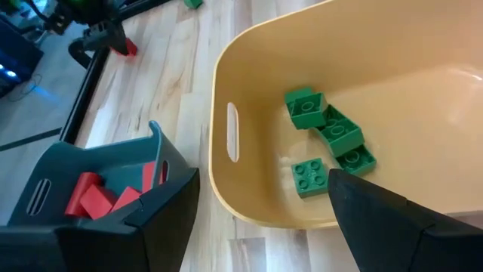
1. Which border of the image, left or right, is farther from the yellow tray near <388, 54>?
Left
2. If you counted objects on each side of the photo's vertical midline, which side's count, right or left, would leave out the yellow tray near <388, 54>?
Left
